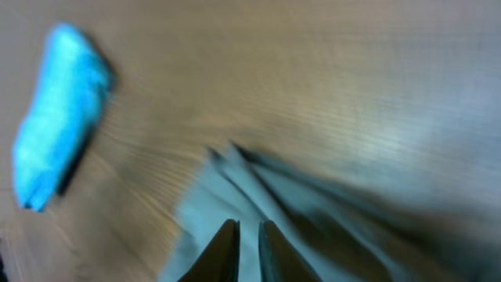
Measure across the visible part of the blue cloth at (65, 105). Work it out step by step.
Actual size ≈ 32.6 cm
Edges: (33, 209), (86, 39)
Size in pixels = √((86 − 33)² + (209 − 39)²) = 178 px
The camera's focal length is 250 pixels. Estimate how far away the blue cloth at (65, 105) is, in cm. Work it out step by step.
Distance = focal length × actual size / size in pixels = 250 × 32.6 / 178 = 45.8 cm
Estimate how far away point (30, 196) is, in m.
0.457
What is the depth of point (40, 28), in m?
0.700
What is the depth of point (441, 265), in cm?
13.9
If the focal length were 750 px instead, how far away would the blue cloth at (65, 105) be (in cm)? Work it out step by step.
Distance = focal length × actual size / size in pixels = 750 × 32.6 / 178 = 137.4 cm
